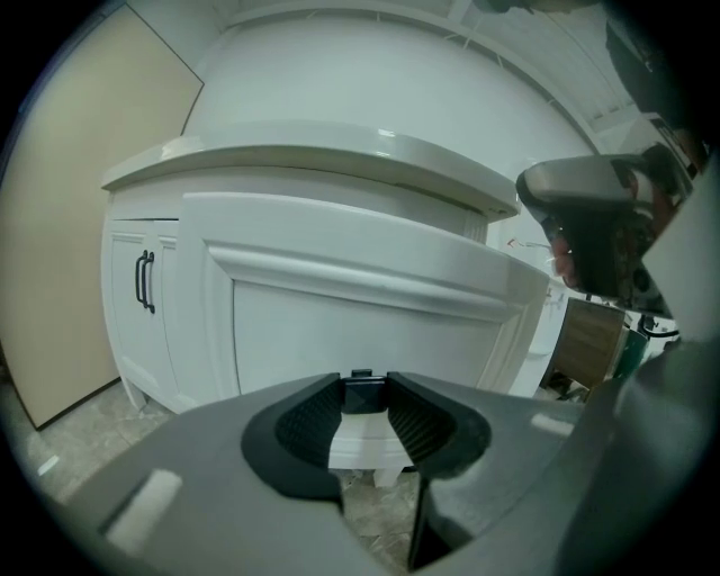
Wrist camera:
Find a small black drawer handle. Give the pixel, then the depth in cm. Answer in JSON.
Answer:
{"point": [361, 392], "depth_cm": 9.4}
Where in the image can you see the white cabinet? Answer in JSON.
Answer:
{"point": [336, 156]}
